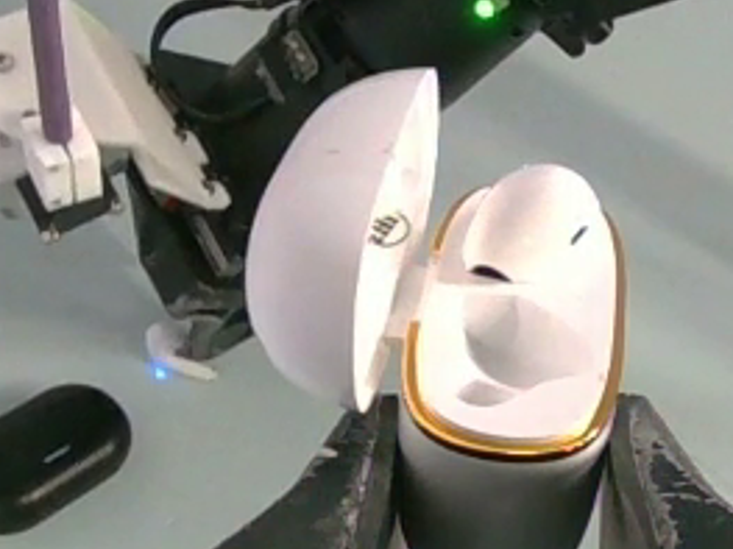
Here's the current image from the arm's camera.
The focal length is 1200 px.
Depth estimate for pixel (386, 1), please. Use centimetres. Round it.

Roughly 36 cm.

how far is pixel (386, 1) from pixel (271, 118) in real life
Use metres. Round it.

Roughly 0.05 m.

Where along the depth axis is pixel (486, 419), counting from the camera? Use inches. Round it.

Roughly 5 in.

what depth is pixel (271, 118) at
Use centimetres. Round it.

Roughly 38 cm.

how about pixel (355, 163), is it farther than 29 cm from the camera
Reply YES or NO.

NO.

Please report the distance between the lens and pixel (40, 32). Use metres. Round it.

Roughly 0.32 m.

